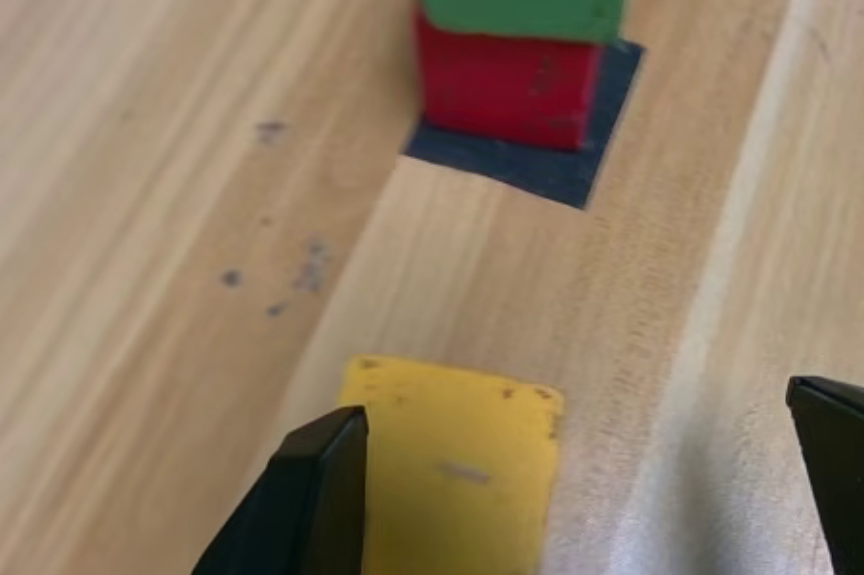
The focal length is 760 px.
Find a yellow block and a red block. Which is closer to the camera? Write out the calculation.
Yellow block: pixel (463, 442), depth ≈ 14.0 cm
Red block: pixel (518, 88), depth ≈ 17.2 cm
Comparison: 14.0 < 17.2
Closer: yellow block
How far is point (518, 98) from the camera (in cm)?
17.4
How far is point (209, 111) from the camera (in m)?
0.195
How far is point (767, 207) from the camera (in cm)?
18.6
